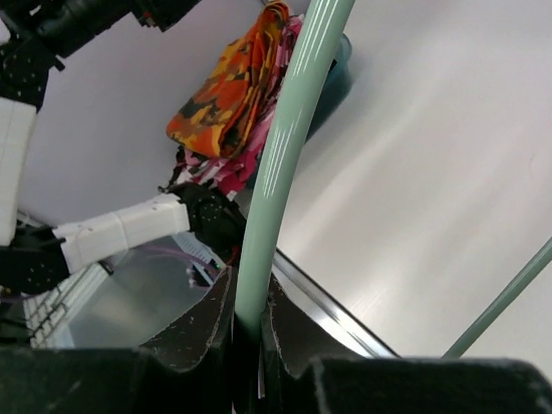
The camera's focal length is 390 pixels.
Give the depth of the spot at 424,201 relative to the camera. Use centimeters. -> Somewhere near 58 cm.
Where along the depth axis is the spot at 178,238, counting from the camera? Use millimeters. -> I'd estimate 843 mm.
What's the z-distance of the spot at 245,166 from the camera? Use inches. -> About 26 in from the camera.
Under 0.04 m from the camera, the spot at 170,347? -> no
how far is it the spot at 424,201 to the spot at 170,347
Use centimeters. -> It comes to 56 cm.
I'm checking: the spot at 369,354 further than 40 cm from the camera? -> yes
